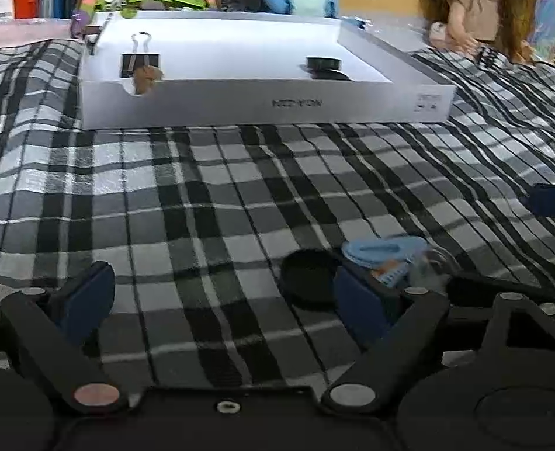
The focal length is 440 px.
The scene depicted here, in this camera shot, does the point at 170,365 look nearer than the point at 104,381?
No

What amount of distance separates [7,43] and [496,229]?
0.49m

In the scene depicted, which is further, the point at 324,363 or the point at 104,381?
the point at 324,363

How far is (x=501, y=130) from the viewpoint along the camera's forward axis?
0.35 metres

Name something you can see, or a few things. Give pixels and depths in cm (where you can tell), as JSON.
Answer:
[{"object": "black disc", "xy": [309, 277], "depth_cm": 19.0}, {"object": "white shallow box", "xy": [266, 102], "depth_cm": 28.7}, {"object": "black binder clip", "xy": [140, 61], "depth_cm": 33.5}, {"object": "light blue keyring charm", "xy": [385, 254]}]

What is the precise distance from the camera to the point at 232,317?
0.558ft

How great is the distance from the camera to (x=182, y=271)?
18.5 centimetres

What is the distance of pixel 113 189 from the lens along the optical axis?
0.22m

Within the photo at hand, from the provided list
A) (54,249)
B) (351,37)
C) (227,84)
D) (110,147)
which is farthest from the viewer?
(351,37)

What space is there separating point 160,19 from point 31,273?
361 millimetres

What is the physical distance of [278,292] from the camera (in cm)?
18.6

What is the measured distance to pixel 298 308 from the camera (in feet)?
0.59

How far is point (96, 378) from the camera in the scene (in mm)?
65

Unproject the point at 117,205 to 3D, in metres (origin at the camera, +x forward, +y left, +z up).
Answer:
(0.211, 0.081, 0.009)

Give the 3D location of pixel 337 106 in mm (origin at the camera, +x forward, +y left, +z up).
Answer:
(309, -45, 85)

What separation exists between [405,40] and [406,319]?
0.61 meters

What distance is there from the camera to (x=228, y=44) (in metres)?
0.43

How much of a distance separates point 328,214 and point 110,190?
0.12m
